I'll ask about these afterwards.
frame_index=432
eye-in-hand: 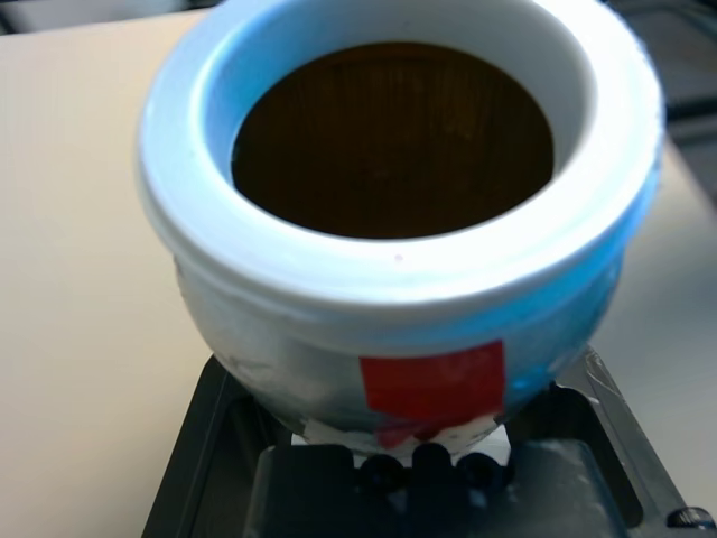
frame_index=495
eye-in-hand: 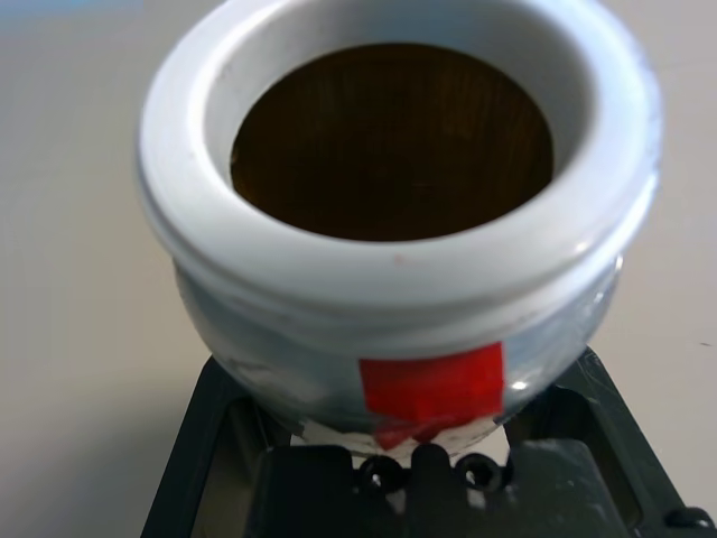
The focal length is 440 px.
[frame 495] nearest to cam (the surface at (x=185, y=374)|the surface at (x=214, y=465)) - The surface at (x=214, y=465).
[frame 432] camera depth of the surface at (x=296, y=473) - 6 centimetres.
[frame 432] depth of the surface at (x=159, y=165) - 5 centimetres.
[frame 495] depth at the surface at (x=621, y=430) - 7 centimetres.
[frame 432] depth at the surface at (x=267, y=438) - 9 centimetres.
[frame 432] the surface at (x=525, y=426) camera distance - 9 centimetres.
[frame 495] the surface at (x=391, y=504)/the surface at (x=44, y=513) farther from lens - The surface at (x=44, y=513).
